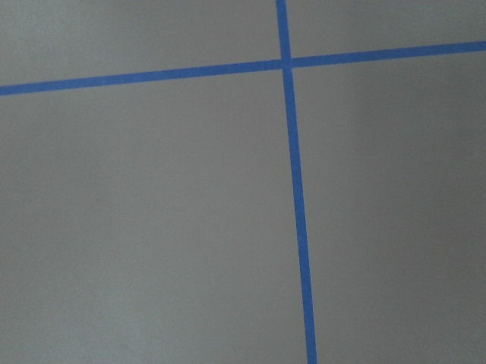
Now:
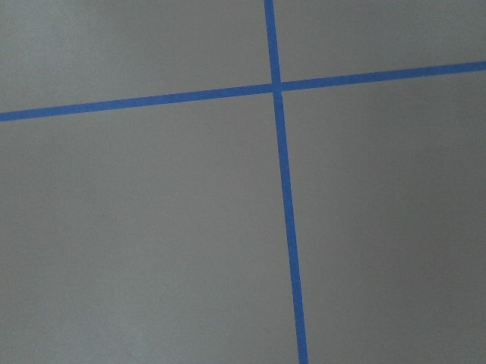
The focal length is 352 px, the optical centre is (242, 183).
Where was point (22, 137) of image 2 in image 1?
[10, 114]
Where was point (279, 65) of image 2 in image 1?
[289, 40]
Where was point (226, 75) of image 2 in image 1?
[233, 50]
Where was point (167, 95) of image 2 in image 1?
[168, 70]
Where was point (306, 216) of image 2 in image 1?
[316, 203]
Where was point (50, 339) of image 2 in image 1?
[41, 330]
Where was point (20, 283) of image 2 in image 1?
[8, 271]
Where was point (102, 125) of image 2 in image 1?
[98, 102]
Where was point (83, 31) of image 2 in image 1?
out of view
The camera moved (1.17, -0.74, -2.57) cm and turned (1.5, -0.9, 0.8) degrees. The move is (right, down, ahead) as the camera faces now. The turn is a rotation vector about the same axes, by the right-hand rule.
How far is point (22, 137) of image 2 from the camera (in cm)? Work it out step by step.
Same point in image 1: (10, 114)
Lens distortion: small
Without the rotation = (10, 114) rotated by (-1.5, 0.9, -0.8) degrees = (18, 127)
Shift in y = 127 − 137 = -10 px
Pixels from centre = 127 − 183 = -56 px
Depth = (focal length × move down − pixels from centre × move ahead) ÷ shift = (352 × (-0.74) − (-56) × (-2.57)) ÷ (-10) = (-260.48 − 143.92) ÷ (-10) = -404.4 ÷ (-10) = 40.4 cm
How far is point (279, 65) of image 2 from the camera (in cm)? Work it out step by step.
Same point in image 1: (289, 40)
Lens distortion: small
Without the rotation = (289, 40) rotated by (-1.5, 0.9, -0.8) degrees = (292, 50)
Shift in y = 50 − 65 = -15 px
Pixels from centre = 50 − 183 = -133 px
Depth = (focal length × move down − pixels from centre × move ahead) ÷ shift = (352 × (-0.74) − (-133) × (-2.57)) ÷ (-15) = (-260.48 − 341.81) ÷ (-15) = -602.29 ÷ (-15) = 40.2 cm
